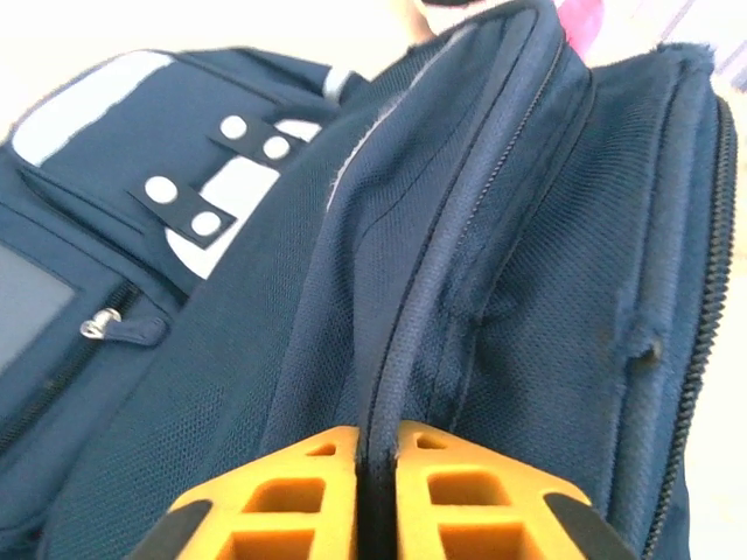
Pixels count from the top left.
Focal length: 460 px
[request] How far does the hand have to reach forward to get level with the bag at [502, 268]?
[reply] Still 27 millimetres.
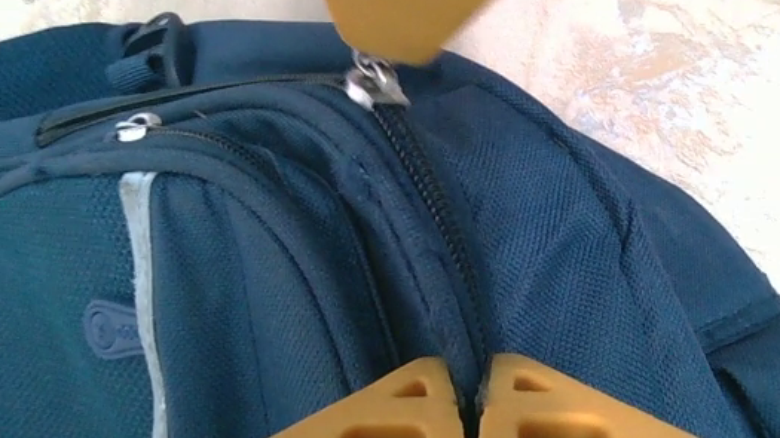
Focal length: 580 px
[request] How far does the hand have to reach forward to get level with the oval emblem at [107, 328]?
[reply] Still 29 millimetres.
